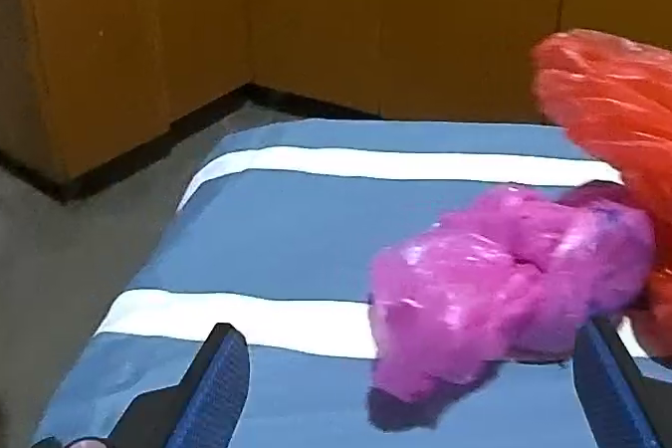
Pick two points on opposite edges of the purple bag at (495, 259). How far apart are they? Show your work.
Physical size ≈ 6.9 cm
Opposite edges: (475, 198), (530, 361)
Apparent size = sqrt((530 - 475)^2 + (361 - 198)^2) = 172 px
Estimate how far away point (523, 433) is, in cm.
20.2
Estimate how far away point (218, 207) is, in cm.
31.1
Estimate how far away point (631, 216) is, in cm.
22.2
